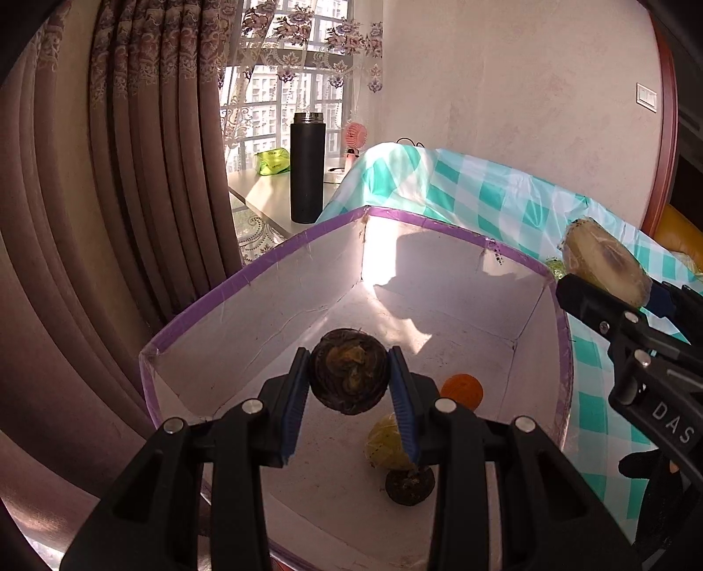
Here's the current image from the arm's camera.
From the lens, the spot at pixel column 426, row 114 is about 858 millimetres away.
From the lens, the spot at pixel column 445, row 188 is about 487 millimetres away.
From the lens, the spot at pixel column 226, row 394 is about 233 millimetres away.
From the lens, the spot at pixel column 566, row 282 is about 100 millimetres away.
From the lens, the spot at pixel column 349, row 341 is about 114 millimetres away.
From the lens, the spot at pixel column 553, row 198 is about 454 millimetres away.
